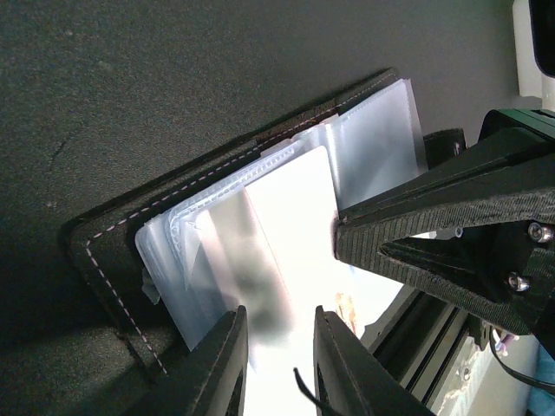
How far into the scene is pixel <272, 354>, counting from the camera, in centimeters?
10.9
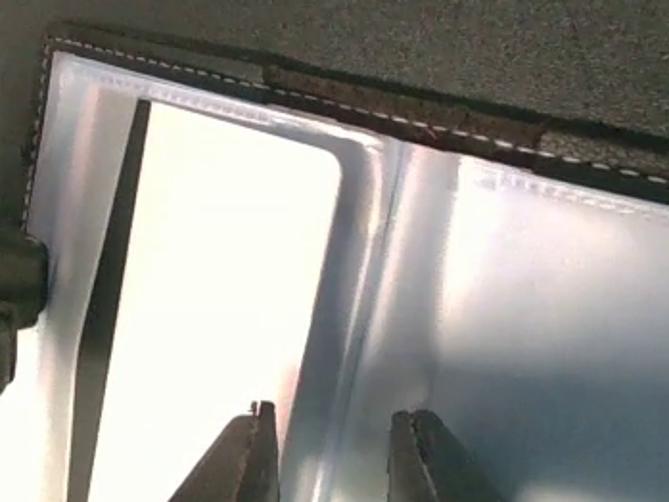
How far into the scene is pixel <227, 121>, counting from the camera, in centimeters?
10.6
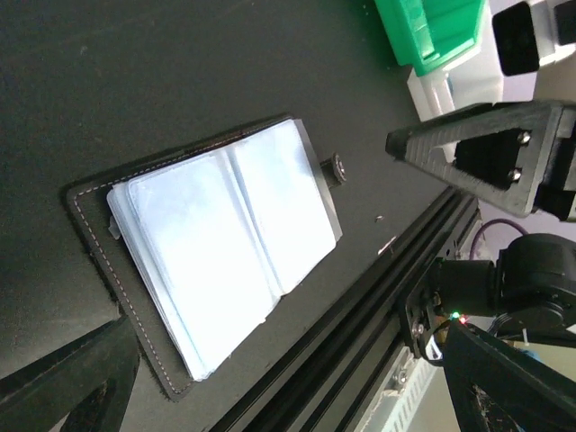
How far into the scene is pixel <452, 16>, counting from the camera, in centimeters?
42.9
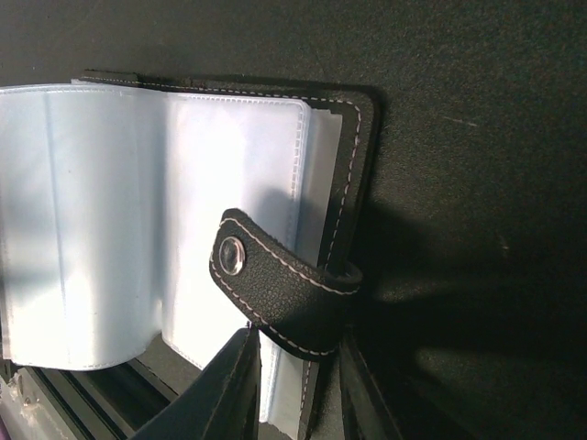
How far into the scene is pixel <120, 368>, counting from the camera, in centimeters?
20.8
